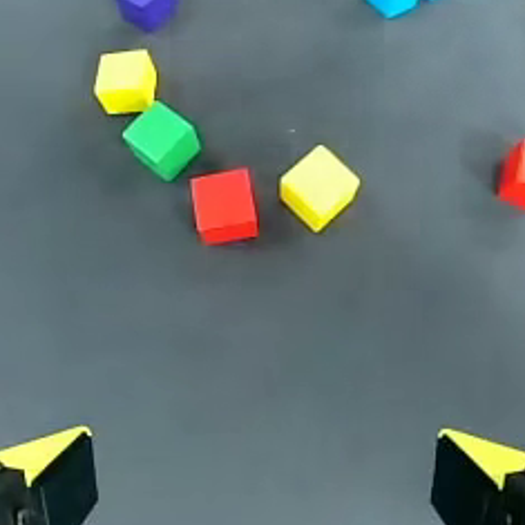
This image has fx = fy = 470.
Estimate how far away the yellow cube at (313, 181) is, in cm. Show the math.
Real span ~ 3.3 cm
Edge pixels: (296, 164), (340, 208)
Span in pixels = sqrt((340 - 296)**2 + (208 - 164)**2) = 62 px
Depth = focal length * real span / span in pixels = 470 * 3.3 / 62 = 25.0 cm
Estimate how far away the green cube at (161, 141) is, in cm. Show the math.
Real span ~ 3.2 cm
Edge pixels: (142, 160), (184, 119)
Span in pixels = sqrt((184 - 142)**2 + (160 - 119)**2) = 59 px
Depth = focal length * real span / span in pixels = 470 * 3.2 / 59 = 25.5 cm
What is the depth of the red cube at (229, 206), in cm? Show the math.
Real span ~ 3.0 cm
Edge pixels: (196, 212), (253, 202)
Span in pixels = sqrt((253 - 196)**2 + (212 - 202)**2) = 58 px
Depth = focal length * real span / span in pixels = 470 * 3.0 / 58 = 24.3 cm
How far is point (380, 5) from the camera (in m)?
0.296
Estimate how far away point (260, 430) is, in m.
0.243
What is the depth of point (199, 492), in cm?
23.7
